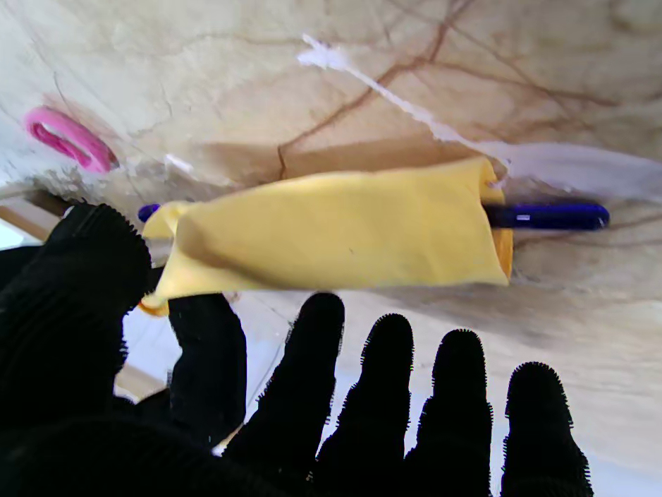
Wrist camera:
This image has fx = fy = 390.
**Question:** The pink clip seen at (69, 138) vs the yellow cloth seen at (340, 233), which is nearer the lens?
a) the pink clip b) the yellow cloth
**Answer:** b) the yellow cloth

